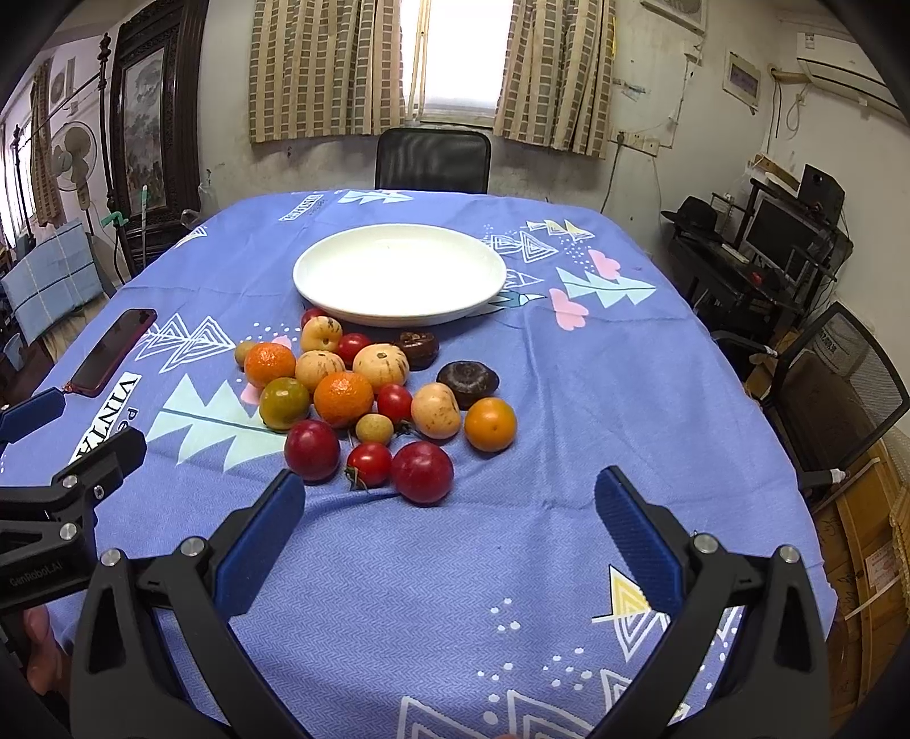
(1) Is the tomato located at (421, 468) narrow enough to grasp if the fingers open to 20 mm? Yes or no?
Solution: no
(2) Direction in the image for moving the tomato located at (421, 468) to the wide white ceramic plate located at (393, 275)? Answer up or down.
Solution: up
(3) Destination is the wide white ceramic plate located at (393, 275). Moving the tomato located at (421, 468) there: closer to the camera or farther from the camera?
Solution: farther
